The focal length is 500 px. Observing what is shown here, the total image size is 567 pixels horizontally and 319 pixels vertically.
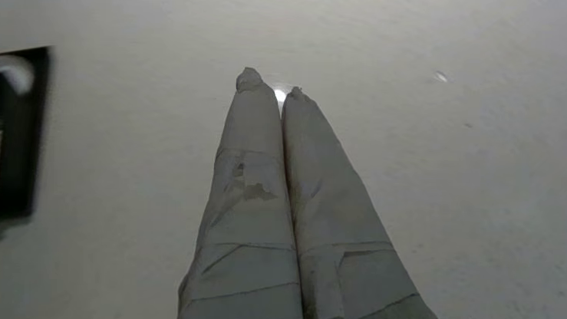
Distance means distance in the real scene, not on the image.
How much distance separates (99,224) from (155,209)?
0.06m

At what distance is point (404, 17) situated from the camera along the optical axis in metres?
0.66

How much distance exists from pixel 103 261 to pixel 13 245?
0.342 feet

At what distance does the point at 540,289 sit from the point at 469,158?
14.5 cm

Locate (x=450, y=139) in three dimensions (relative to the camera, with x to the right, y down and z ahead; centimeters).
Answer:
(18.3, -2.2, 56.7)

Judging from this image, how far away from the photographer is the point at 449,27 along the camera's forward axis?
0.65 meters

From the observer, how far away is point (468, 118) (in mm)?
581

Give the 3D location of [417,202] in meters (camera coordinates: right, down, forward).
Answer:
(0.136, 0.044, 0.530)

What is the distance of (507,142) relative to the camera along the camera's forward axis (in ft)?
1.85

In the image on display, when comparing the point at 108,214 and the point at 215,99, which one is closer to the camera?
the point at 108,214

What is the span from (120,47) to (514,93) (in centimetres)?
49.6

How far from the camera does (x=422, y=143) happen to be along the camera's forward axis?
0.57 metres

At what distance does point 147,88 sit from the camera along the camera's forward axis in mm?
613

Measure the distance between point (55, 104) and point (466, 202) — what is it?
49.3 cm

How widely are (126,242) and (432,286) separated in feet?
1.00

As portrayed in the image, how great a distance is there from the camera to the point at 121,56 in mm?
642

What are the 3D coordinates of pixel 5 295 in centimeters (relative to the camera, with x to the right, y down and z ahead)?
(-28.1, 13.8, 48.1)

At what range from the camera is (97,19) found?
2.235 ft

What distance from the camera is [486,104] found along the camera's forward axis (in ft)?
1.93

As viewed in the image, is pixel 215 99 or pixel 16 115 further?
pixel 215 99

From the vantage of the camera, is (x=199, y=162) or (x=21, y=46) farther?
(x=21, y=46)
